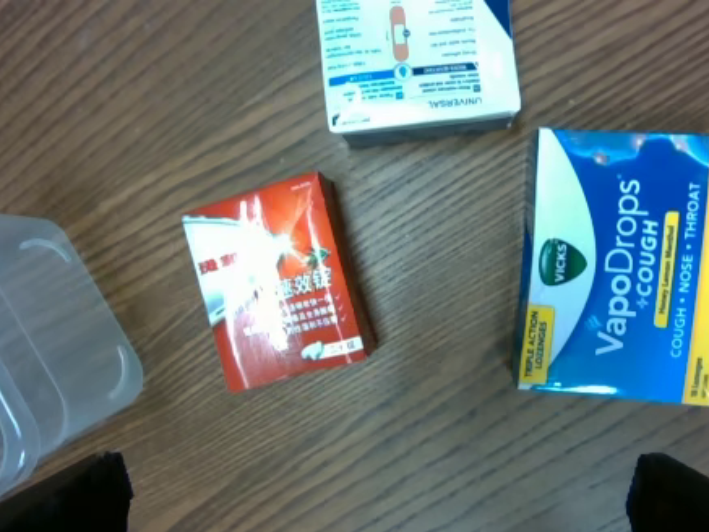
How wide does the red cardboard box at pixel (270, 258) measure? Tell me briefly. For the red cardboard box at pixel (270, 258), the width is 6.9 cm.
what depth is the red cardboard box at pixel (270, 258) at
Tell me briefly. The range from the camera to the red cardboard box at pixel (270, 258) is 23.7 cm.
